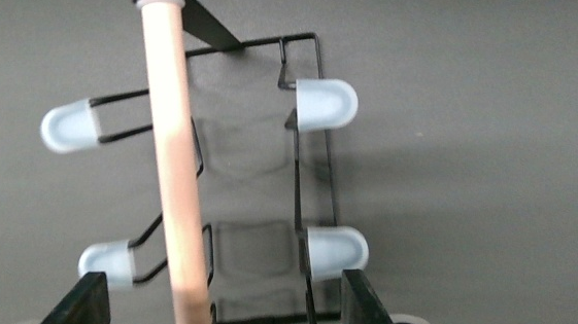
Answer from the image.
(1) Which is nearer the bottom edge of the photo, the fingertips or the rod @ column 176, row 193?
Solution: The fingertips.
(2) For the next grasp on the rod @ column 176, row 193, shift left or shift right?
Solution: Left.
